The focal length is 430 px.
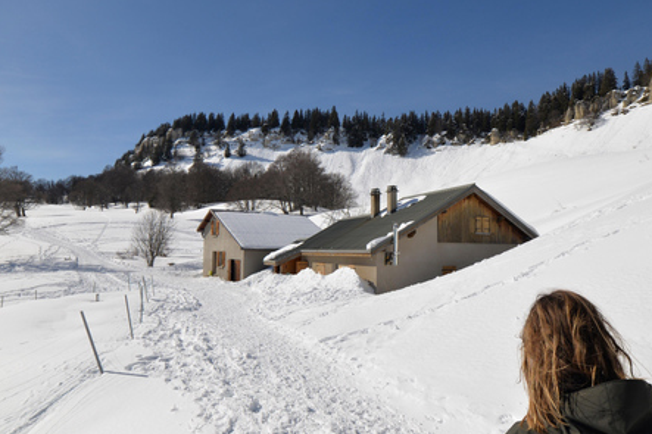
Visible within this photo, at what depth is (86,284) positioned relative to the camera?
28343mm

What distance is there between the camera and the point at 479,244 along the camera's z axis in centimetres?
2035

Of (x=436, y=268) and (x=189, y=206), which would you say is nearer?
(x=436, y=268)

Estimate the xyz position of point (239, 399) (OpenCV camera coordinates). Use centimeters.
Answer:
(-141, 304, 713)

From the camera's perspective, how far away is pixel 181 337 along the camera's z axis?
1190cm

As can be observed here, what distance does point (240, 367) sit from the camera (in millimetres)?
9018

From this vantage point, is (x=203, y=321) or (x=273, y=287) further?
(x=273, y=287)

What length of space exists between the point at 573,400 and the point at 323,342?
945 centimetres

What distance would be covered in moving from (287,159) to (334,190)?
11369 millimetres

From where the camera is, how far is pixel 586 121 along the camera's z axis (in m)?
77.1

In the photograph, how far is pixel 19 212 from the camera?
199 ft

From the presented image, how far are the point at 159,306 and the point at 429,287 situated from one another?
35.7ft

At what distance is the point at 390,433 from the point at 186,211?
74493 mm

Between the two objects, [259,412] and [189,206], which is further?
[189,206]

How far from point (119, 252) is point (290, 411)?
4321 centimetres

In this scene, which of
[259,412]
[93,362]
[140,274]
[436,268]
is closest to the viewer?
[259,412]

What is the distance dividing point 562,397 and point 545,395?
65 mm

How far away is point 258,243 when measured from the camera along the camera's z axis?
30.4 meters

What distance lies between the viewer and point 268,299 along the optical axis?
1885cm

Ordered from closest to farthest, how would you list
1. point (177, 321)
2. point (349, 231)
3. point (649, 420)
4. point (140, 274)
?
1. point (649, 420)
2. point (177, 321)
3. point (349, 231)
4. point (140, 274)

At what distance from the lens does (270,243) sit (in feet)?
101

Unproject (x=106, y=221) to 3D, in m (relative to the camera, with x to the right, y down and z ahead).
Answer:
(-30.09, 0.87, 61.91)

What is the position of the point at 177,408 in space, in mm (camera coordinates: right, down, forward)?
(-2311, 3029, 6829)
